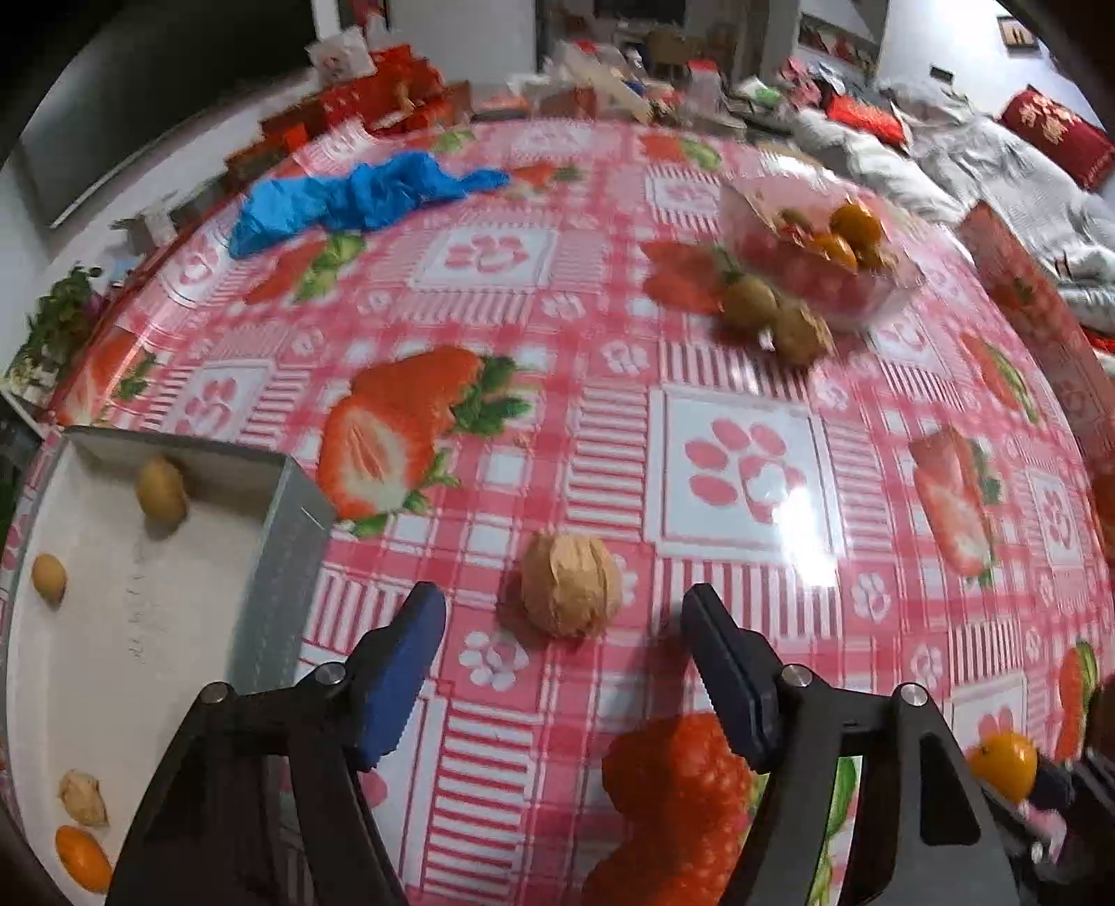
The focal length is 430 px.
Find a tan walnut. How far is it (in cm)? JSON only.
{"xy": [572, 586], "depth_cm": 10.9}
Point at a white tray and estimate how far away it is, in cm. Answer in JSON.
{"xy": [278, 530], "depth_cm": 10.2}
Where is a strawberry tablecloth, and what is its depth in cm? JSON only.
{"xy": [732, 474], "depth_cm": 14.6}
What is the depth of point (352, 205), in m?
0.244
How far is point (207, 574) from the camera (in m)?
0.119
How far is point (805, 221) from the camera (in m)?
0.201
